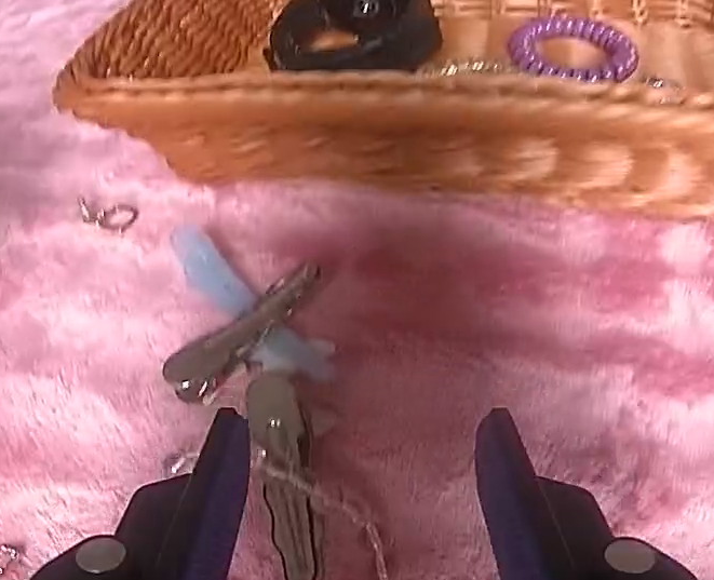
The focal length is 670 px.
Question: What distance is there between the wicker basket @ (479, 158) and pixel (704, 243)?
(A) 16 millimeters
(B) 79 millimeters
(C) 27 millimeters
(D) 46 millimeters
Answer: (B) 79 millimeters

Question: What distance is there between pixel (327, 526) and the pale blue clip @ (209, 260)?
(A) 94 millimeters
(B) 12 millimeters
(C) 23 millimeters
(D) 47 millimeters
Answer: (A) 94 millimeters

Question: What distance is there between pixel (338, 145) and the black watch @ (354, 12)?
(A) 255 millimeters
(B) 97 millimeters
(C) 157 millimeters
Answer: (B) 97 millimeters

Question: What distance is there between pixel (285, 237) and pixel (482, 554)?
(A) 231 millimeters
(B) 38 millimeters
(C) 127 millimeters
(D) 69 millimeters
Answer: (C) 127 millimeters

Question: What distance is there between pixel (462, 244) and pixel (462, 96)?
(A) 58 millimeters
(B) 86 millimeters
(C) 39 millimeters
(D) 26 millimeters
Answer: (A) 58 millimeters

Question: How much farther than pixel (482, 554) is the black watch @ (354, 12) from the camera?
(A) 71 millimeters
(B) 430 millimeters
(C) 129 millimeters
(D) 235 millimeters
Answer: (C) 129 millimeters

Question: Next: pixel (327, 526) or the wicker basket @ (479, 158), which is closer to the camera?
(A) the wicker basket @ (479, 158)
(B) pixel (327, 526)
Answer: (B) pixel (327, 526)

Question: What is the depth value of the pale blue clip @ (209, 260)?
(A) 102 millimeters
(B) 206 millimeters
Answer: (B) 206 millimeters

